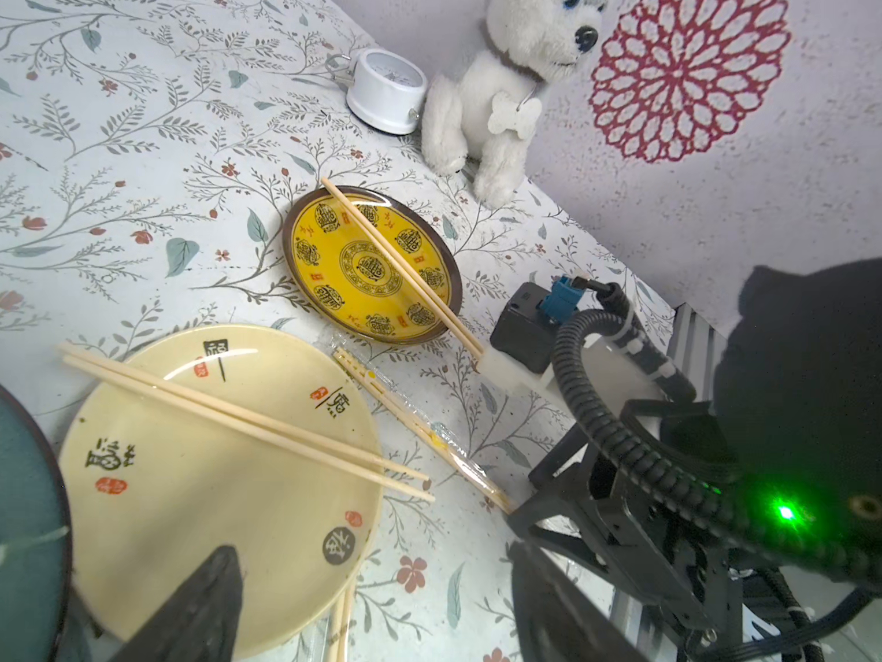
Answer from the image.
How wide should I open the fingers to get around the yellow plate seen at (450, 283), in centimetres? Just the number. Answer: 14.9
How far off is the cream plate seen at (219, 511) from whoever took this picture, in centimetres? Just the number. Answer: 18.8
